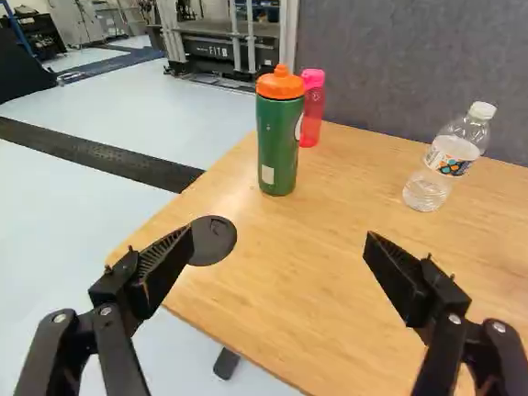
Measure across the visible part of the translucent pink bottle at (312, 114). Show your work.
Real size ≈ 17.6 cm
Endpoints: (312, 68), (312, 146)
Size in pixels = 146 − 68 = 78 px
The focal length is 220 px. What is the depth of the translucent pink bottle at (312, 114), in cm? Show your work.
Depth = focal length × real size / size in pixels = 220 × 17.6 / 78 = 49.6 cm
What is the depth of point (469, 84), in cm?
49.9
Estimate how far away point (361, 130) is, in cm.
64.5
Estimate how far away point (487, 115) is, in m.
0.28
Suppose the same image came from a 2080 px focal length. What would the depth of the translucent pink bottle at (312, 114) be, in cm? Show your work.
Depth = focal length × real size / size in pixels = 2080 × 17.6 / 78 = 469.3 cm
